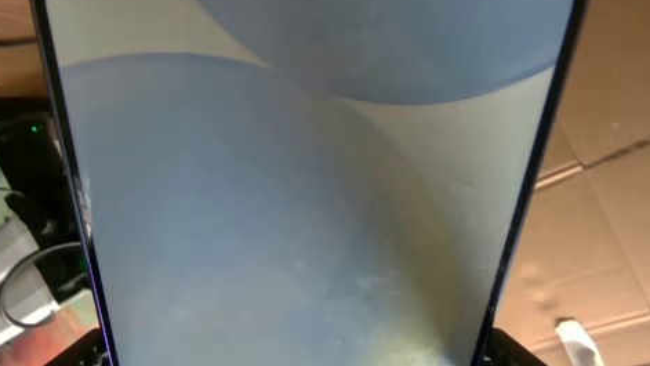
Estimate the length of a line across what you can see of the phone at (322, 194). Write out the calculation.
Actual size ≈ 7.3 cm
Edge pixels: (75, 194), (529, 194)
Size in the image = 529 - 75 = 454 px
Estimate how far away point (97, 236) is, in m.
0.076
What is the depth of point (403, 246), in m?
0.076
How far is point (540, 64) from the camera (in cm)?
6.2
